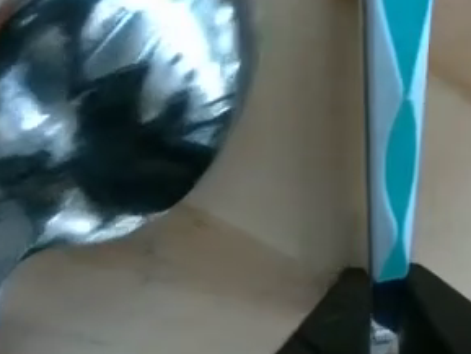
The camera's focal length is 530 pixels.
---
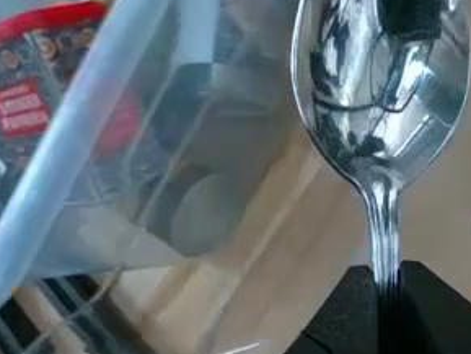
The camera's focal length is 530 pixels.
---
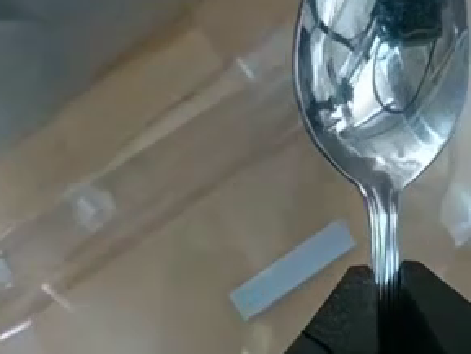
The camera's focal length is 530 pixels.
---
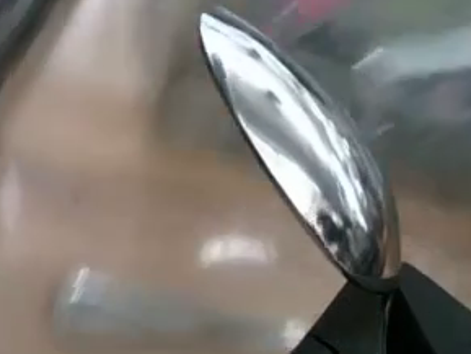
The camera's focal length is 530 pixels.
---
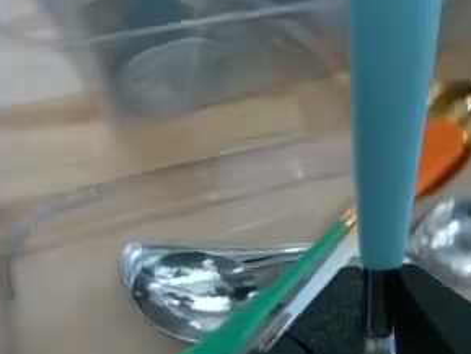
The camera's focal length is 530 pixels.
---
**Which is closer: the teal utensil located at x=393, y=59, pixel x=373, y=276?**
teal utensil located at x=393, y=59

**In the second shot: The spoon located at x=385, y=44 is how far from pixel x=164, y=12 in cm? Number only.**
9.5

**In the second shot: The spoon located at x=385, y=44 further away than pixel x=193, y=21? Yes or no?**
No.

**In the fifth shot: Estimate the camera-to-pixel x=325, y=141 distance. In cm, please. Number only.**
24.4

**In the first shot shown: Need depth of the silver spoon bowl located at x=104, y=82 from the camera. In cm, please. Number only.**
7.2

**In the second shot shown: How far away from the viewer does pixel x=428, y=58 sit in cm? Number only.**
10.4

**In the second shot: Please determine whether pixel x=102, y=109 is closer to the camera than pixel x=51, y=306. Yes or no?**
Yes.

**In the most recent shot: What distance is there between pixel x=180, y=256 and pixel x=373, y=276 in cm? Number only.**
13.4

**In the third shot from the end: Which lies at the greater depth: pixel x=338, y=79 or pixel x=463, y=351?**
pixel x=338, y=79

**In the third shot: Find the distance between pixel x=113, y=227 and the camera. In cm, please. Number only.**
16.1

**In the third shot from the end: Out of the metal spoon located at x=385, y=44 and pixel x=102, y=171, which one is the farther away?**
pixel x=102, y=171

